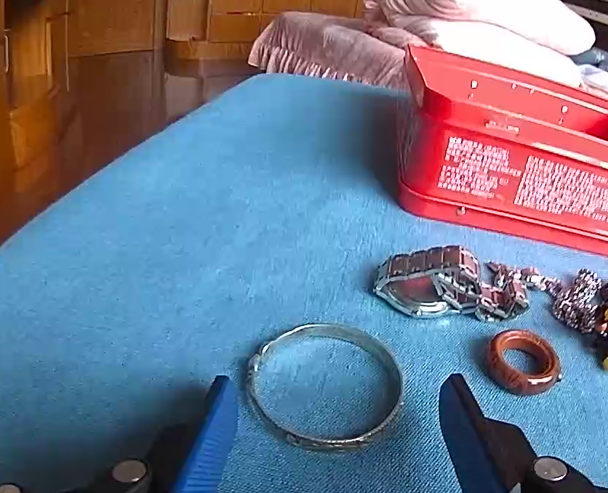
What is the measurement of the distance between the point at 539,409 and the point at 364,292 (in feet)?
0.269

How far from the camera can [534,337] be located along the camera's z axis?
149mm

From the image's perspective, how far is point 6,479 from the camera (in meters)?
0.090

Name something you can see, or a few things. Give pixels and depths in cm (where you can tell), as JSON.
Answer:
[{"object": "silver bangle", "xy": [325, 387]}, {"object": "brown ring", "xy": [524, 361]}, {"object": "watch", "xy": [433, 282], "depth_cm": 17.4}, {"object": "open red tin box", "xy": [556, 165], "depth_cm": 20.5}, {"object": "blue cloth table", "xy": [193, 238], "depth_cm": 19.7}]

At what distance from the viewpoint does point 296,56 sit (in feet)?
5.860

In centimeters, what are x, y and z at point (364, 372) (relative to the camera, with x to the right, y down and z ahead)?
(1.9, 4.1, 14.1)

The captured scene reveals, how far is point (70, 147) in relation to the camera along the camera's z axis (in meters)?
1.655

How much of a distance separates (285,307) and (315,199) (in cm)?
9.0

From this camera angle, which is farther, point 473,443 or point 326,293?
point 326,293

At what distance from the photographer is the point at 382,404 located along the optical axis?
131 mm

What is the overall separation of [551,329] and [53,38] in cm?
202.8

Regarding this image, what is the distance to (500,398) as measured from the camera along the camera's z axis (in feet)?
0.442

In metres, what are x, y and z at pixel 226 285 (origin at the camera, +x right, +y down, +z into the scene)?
(-0.030, 0.015, 0.171)

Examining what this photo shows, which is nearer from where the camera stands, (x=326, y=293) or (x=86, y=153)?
(x=326, y=293)

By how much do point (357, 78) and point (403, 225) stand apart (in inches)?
47.49

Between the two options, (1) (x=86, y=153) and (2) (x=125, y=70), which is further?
(2) (x=125, y=70)

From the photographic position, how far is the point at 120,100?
7.363 ft

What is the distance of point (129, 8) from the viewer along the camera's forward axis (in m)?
3.112
